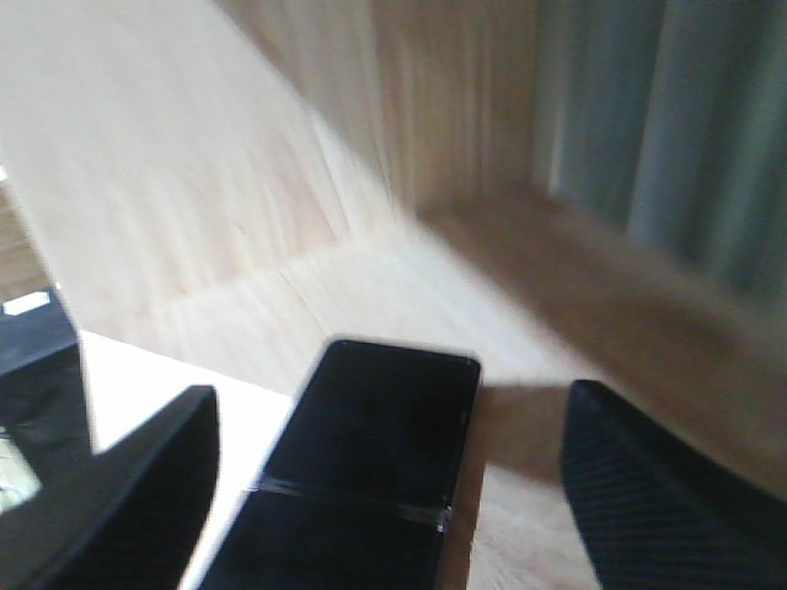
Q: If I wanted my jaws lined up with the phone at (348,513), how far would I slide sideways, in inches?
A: 0.6 in left
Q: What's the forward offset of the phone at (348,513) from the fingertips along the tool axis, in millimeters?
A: 80 mm
